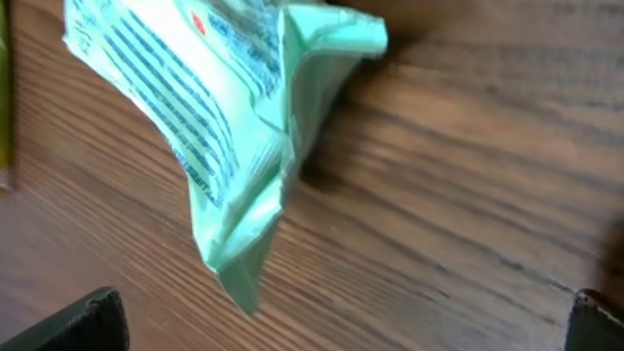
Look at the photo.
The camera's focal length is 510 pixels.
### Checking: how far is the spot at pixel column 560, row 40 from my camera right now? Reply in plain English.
The estimated depth of the spot at pixel column 560, row 40 from the camera is 9.3 cm.

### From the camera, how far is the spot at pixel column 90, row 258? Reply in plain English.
The spot at pixel column 90, row 258 lies at roughly 24.7 cm from the camera.

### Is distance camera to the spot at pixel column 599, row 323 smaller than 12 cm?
yep

